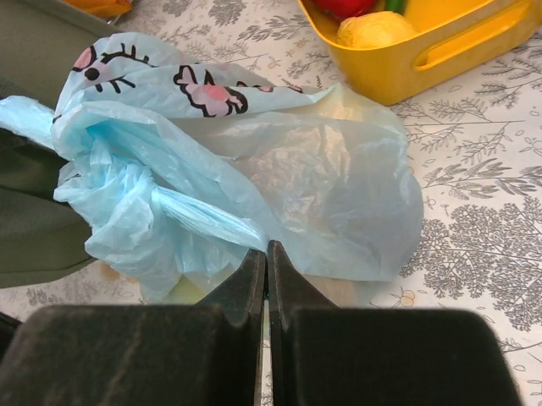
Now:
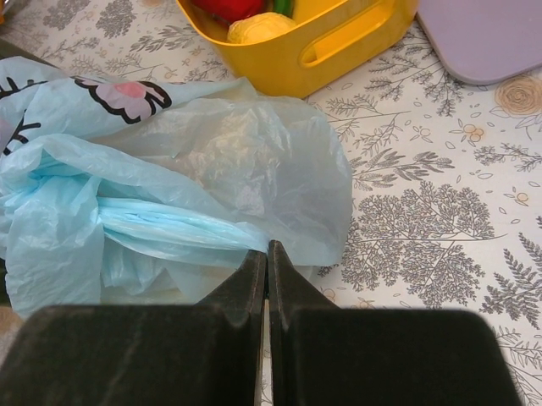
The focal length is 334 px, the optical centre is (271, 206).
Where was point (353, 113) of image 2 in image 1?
[458, 118]
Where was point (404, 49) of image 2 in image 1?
[528, 51]
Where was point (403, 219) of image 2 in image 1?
[499, 233]
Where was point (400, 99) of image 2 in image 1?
[514, 107]
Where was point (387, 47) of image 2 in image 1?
[508, 49]
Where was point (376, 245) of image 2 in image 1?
[465, 255]
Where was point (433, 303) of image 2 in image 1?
[521, 323]
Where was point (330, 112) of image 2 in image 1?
[433, 114]
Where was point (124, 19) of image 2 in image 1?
[234, 7]
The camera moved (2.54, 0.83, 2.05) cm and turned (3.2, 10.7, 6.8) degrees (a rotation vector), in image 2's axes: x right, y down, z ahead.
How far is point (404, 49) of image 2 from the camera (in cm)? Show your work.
In image 1: (528, 51)
Lens distortion: small
Without the rotation = (528, 51) rotated by (-3.2, -10.7, -6.8) degrees = (420, 66)
Parallax in y = 66 - 49 = 17 px
Pixels from centre = 66 - 206 = -140 px
Depth = (focal length × move down - pixels from centre × move ahead) / parallax = (334 × 0.83 - (-140) × 2.05) / 17 = (277.22 - (-287)) / 17 = 564.22 / 17 = 33.2 cm
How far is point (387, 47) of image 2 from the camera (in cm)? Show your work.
In image 1: (508, 49)
Lens distortion: small
Without the rotation = (508, 49) rotated by (-3.2, -10.7, -6.8) degrees = (404, 65)
Parallax in y = 65 - 47 = 18 px
Pixels from centre = 65 - 206 = -141 px
Depth = (focal length × move down - pixels from centre × move ahead) / parallax = (334 × 0.83 - (-141) × 2.05) / 18 = (277.22 - (-289.05)) / 18 = 566.27 / 18 = 31.5 cm
